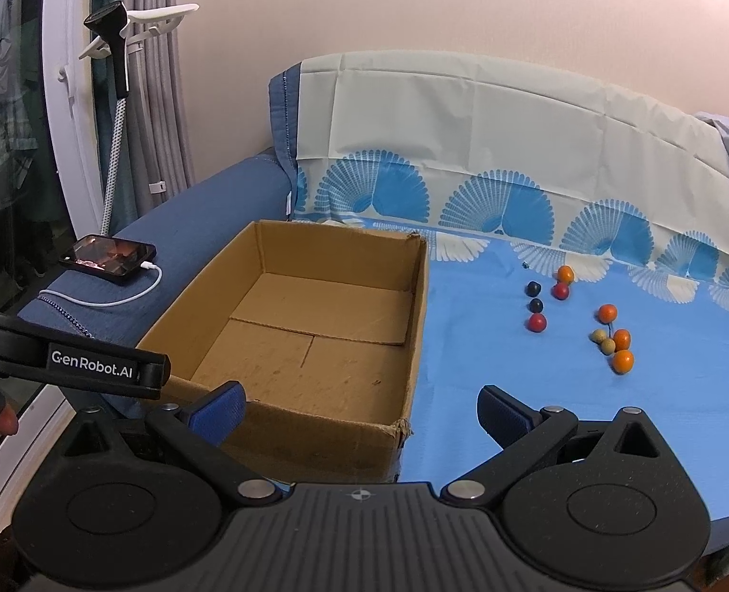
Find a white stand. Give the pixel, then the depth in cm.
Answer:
[115,143], 64.7 cm

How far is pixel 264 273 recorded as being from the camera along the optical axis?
60.5 centimetres

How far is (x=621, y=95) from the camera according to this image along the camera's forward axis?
0.57 m

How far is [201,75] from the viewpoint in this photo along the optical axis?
0.88 meters

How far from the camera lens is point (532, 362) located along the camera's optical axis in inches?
18.92

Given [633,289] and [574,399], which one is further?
[633,289]

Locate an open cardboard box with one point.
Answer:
[416,318]

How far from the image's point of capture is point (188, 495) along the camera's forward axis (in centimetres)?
5.0

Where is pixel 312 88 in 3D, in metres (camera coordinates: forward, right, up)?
(0.719, -0.120, 0.479)

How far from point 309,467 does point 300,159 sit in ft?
2.23

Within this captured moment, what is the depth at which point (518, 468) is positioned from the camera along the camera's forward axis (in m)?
0.06

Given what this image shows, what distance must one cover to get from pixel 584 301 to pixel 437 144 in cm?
44.8

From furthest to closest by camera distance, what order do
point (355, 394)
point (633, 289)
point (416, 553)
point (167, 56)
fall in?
1. point (167, 56)
2. point (633, 289)
3. point (355, 394)
4. point (416, 553)

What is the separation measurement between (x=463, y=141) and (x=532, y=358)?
485 mm

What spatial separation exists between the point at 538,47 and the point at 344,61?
48.8cm

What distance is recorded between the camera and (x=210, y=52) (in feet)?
2.74

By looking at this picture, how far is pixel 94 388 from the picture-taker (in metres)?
0.11

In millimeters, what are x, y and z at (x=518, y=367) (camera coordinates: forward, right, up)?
(474, 222, -103)

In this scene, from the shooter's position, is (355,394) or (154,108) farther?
(154,108)
